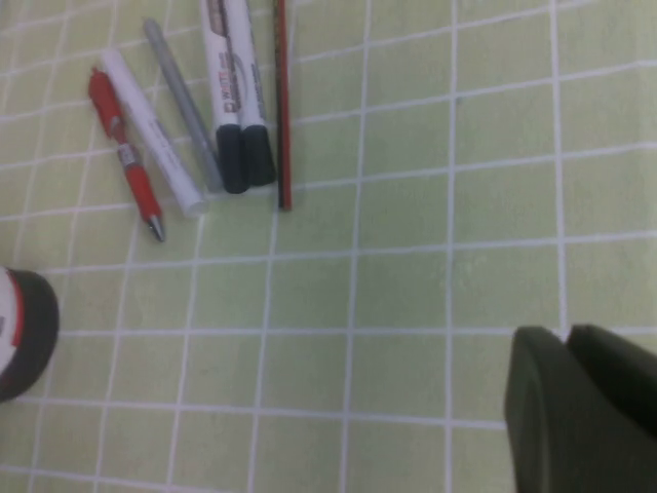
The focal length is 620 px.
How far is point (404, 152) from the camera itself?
1.026 ft

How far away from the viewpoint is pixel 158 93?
39.6 centimetres

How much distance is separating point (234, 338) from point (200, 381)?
29mm

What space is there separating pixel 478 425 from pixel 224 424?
0.127 meters

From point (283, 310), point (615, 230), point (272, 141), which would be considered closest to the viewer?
point (615, 230)

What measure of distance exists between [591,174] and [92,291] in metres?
0.280

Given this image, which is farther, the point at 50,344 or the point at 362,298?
the point at 50,344

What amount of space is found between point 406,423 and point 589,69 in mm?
181

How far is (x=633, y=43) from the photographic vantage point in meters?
0.280

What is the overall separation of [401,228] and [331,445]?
0.353 ft

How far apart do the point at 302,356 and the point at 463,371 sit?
0.259ft

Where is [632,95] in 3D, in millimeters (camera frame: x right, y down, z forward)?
(137, -69, 274)

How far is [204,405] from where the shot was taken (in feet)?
1.054

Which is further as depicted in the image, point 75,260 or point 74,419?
point 75,260

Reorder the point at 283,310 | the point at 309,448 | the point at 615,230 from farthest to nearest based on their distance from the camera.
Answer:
the point at 283,310, the point at 309,448, the point at 615,230

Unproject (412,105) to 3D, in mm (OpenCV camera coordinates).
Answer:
(47, -76, 318)

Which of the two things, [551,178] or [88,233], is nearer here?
[551,178]

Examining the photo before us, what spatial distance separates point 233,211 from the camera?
1.137ft

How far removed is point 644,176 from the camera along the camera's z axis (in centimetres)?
26.2

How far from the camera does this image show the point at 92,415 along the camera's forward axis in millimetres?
350

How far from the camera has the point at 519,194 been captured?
28.2cm

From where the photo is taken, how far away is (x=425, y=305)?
0.939 feet

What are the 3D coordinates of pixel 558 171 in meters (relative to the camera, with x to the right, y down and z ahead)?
(0.106, -0.037, 0.278)
